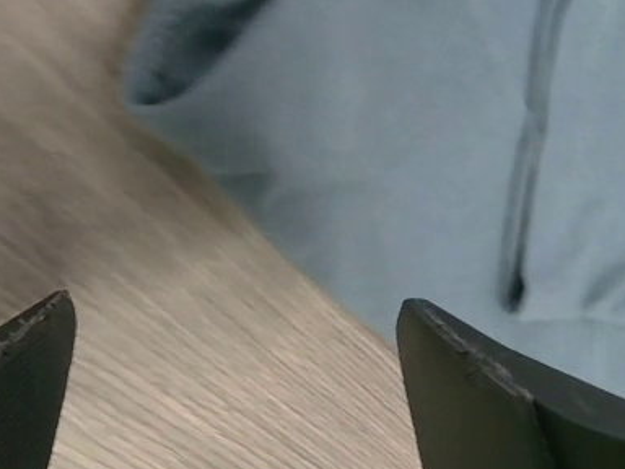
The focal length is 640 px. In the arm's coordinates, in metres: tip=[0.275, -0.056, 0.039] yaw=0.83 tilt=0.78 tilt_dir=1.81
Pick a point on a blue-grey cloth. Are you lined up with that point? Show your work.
Blue-grey cloth: at (472, 70)
Spot straight below the gripper: (191, 280)
Error right in the image ≈ 0.094 m
Error up in the image ≈ 0.056 m
Image right, in the arm's axes = (cos(yaw), sin(yaw)) = (cos(0.83), sin(0.83)) = (0.675, 0.738)
Image up, in the arm's axes = (-sin(yaw), cos(yaw)) = (-0.738, 0.675)
Move = error right * image right + error up * image up = 0.094 * (0.675, 0.738) + 0.056 * (-0.738, 0.675) = (0.022, 0.107) m
Target = tip + move = (0.275, -0.056) + (0.022, 0.107) = (0.297, 0.051) m
Length of the move = sqrt(0.022^2 + 0.107^2) = 0.109 m
Lined up (within 0.02 m)? 0.109 >= 0.02, so no
